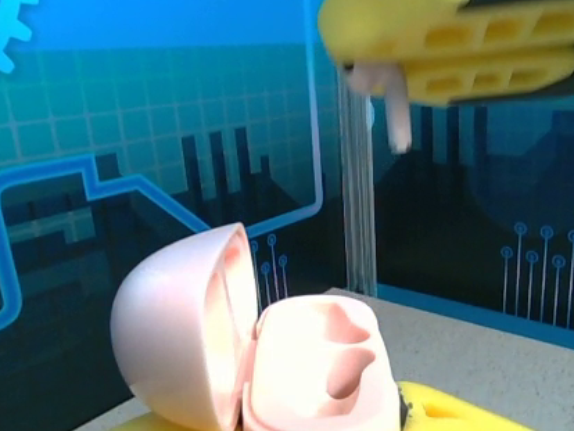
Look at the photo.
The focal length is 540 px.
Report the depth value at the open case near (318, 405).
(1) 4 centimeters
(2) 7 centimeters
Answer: (2)
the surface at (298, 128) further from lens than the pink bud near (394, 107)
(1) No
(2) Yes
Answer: (2)
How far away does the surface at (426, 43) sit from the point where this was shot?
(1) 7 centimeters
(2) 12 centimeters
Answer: (2)
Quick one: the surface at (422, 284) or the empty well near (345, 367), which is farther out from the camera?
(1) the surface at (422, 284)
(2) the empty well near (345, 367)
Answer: (1)
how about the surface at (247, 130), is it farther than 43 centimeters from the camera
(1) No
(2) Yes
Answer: (2)
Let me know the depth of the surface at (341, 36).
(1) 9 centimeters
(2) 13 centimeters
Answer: (2)
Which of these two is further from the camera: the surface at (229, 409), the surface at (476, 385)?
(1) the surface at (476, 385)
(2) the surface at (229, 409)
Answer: (1)
